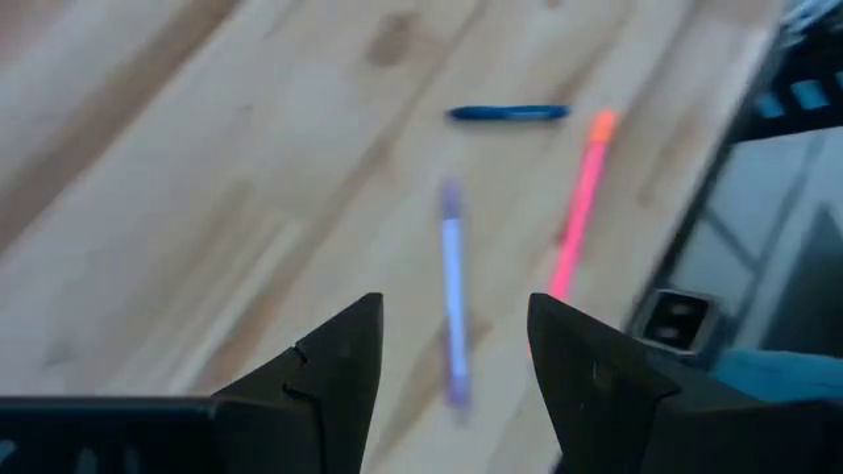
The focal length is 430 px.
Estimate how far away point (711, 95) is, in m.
0.34
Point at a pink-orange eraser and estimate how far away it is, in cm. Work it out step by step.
Position in the image: (603, 123)
Endpoints: (599, 141), (607, 110)
Apparent span = √((607 − 599)² + (141 − 110)²) = 32 px
Actual span ≈ 2.3 cm
Depth = focal length × actual span ÷ apparent span = 430 × 2.3 ÷ 32 = 30.9 cm
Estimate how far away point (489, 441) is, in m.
0.27
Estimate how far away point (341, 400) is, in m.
0.07
